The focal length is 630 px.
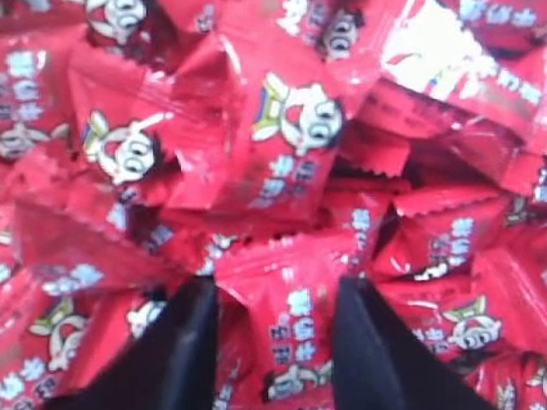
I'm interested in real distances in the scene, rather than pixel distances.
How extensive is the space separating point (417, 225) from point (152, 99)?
63 millimetres

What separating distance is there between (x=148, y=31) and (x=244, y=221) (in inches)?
1.65

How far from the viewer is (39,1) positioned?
11.4cm

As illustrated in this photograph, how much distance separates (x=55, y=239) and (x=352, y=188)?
0.209 feet

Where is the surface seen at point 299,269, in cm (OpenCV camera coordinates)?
(0.5, 1.2, 12.3)

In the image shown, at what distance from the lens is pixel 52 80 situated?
0.118m

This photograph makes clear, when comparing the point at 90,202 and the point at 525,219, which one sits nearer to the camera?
the point at 90,202

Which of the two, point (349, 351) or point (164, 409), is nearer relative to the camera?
point (164, 409)

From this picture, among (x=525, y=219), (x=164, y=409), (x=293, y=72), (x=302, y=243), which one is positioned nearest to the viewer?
(x=164, y=409)

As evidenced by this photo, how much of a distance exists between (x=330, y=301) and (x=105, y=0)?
70mm

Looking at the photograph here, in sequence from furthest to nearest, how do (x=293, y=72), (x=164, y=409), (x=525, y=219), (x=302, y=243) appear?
(x=525, y=219), (x=302, y=243), (x=293, y=72), (x=164, y=409)

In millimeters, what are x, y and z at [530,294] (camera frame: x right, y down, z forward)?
(62, 22, 155)

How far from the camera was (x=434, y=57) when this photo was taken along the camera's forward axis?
11.4 centimetres

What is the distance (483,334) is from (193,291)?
0.079 m

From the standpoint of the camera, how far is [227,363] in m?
0.143

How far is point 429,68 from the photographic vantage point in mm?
114

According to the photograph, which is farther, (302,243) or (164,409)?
(302,243)

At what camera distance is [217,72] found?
4.39 inches

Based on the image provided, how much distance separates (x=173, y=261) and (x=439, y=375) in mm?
55

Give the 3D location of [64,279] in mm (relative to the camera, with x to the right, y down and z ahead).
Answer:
(-36, 13, 111)

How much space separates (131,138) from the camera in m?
0.122

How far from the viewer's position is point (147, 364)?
0.087 metres

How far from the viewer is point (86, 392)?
80 millimetres
